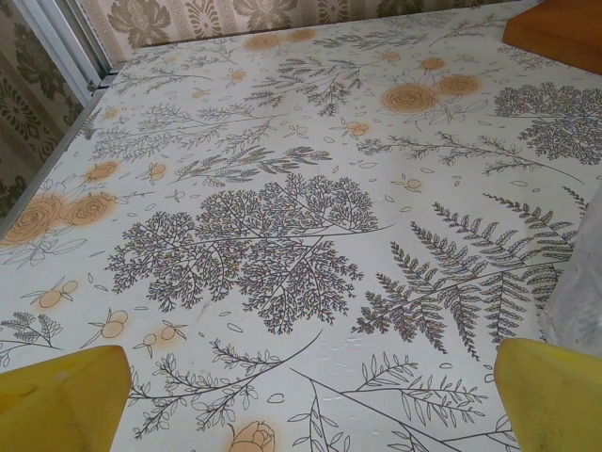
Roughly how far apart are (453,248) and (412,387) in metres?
0.07

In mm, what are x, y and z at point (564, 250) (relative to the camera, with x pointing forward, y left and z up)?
(179, -128, -12)

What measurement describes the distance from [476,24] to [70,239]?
0.39 metres

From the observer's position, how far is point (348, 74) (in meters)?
0.31

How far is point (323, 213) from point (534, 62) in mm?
224

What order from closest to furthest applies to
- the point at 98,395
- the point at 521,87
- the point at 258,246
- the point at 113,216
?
the point at 98,395, the point at 258,246, the point at 113,216, the point at 521,87

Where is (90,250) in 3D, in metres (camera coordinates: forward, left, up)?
(0.219, 0.129, -0.015)

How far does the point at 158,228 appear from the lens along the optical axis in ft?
0.74

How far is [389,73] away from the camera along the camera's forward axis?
0.30m

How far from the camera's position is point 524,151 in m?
0.23

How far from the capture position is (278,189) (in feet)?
0.76

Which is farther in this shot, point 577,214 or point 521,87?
point 521,87

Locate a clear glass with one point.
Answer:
[576, 282]

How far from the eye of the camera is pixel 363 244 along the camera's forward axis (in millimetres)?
197

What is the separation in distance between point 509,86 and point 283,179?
18.7 cm

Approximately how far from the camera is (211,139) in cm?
27.7

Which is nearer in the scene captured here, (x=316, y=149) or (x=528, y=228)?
(x=528, y=228)

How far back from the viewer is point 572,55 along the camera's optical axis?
0.905 ft
